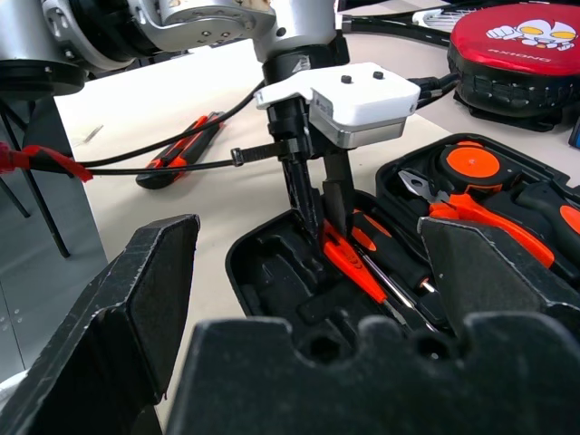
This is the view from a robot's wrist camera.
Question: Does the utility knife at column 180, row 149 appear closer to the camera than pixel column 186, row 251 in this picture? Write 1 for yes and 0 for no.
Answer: 0

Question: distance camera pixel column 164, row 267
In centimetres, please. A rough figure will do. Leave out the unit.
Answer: 7

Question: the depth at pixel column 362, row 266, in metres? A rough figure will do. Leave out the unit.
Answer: 0.25

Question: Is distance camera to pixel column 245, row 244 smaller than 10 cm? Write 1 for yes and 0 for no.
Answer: 0

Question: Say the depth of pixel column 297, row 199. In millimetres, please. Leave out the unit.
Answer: 251

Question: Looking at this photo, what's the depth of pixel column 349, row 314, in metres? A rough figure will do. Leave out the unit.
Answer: 0.24

